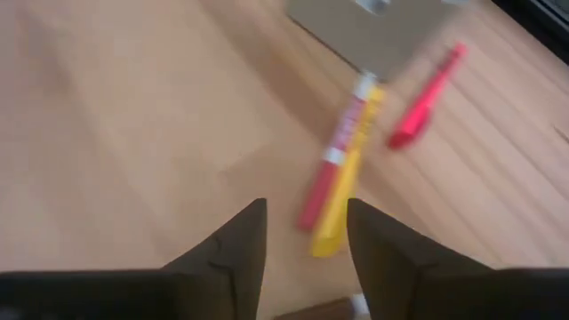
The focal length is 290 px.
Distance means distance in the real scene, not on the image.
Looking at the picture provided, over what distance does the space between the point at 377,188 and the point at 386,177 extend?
0.01 metres

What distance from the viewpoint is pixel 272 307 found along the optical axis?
16.1 cm

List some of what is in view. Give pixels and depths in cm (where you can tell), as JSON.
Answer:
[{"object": "pink marker", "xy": [425, 98], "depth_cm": 22.5}, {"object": "red-and-white marker", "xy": [333, 160], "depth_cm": 19.0}, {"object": "yellow marker", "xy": [342, 200]}]

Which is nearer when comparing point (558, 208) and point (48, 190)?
point (48, 190)

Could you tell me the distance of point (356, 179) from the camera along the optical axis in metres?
0.20

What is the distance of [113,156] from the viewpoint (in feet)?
0.59

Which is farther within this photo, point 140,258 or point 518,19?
point 518,19

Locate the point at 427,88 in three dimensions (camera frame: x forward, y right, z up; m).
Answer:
(0.235, 0.119, 0.060)

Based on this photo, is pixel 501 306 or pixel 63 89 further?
pixel 63 89

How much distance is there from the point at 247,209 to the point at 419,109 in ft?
0.59

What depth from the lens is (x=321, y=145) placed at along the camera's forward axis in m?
0.21

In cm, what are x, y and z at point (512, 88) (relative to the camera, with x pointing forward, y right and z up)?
(26.0, 21.0, 6.7)

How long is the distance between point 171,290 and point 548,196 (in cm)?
28.8

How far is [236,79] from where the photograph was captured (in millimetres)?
216

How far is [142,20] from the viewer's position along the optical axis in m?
0.22

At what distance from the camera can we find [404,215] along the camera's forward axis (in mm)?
195

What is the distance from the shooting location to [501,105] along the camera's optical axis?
0.25 metres

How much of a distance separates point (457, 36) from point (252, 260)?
0.999 ft
